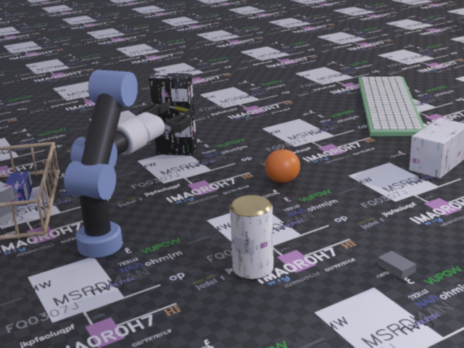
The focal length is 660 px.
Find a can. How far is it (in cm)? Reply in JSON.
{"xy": [251, 236], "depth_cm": 101.8}
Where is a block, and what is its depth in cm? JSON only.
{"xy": [396, 264], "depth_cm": 104.7}
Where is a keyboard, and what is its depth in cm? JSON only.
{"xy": [389, 106], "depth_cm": 170.4}
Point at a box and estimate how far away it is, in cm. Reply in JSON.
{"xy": [177, 96], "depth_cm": 146.1}
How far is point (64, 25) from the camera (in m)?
2.857
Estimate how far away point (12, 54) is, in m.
2.440
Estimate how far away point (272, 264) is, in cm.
107.0
